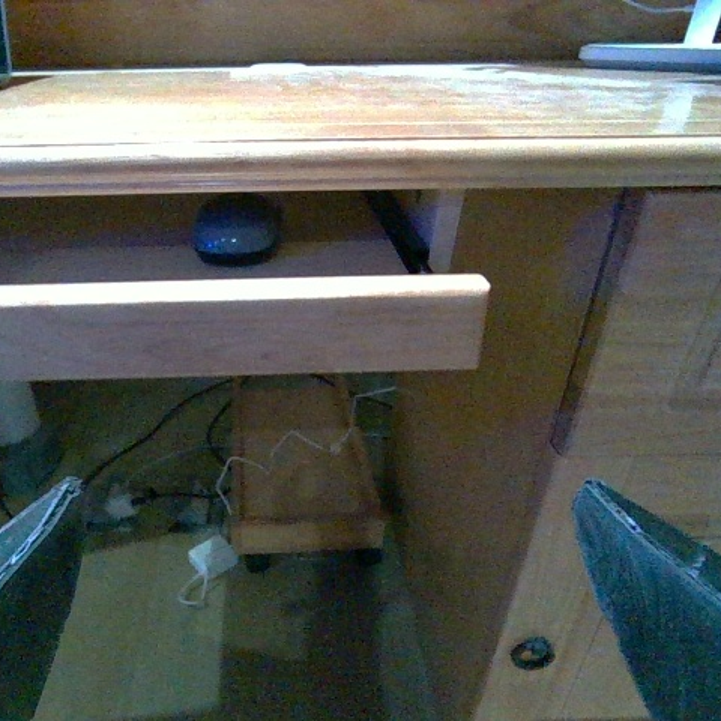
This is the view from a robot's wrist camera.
How far to go forward till I'm level with the mouse seen at (x=235, y=229)?
Answer: Projected onto the approach axis, the distance from the fingertips to the mouse seen at (x=235, y=229) comes to 24.8 centimetres.
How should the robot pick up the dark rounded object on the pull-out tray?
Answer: Grip it gently by its sides.
is it lined up with the mouse seen at (x=235, y=229) within 3 centimetres or not
Answer: No.
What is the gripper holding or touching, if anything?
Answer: The gripper does not appear to be holding anything.
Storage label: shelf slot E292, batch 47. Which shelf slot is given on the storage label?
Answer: Slot E292
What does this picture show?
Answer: A wooden desk with a pulled-out tray holding a dark computer mouse, cables and a white adapter on the floor below, and two gripper fingers at the edges of the view.
